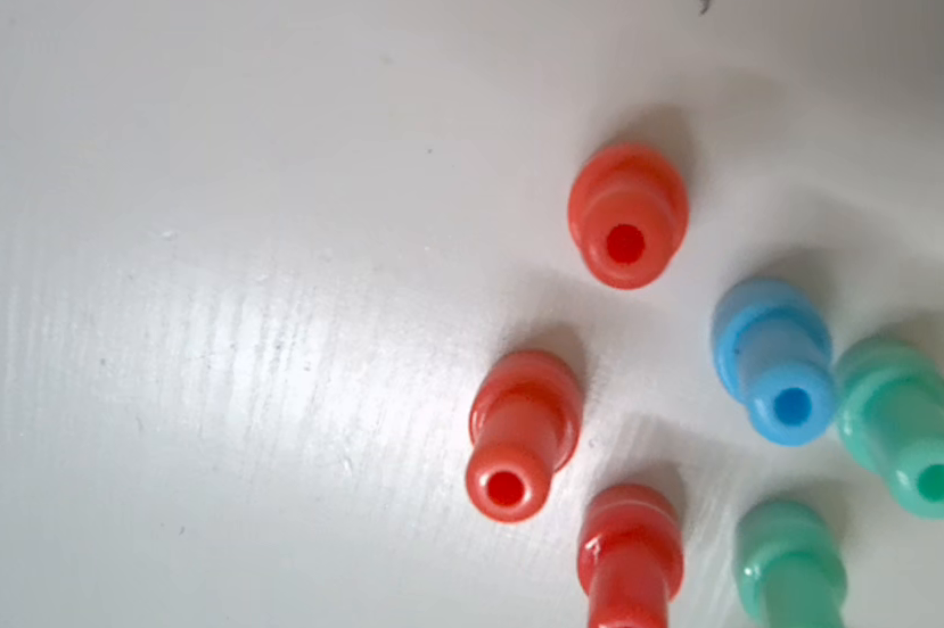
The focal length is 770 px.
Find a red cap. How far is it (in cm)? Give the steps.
Position in the image: (626, 193)
Edges: (590, 269), (664, 157)
Span in pixels = √((664 − 590)² + (269 − 157)²) = 134 px
Physical span ≈ 2.7 cm
Distance from the camera = focal length × physical span ÷ span in pixels = 770 × 2.7 ÷ 134 = 15.5 cm
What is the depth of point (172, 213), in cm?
17.1
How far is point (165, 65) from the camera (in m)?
0.163
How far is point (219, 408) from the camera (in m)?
0.185
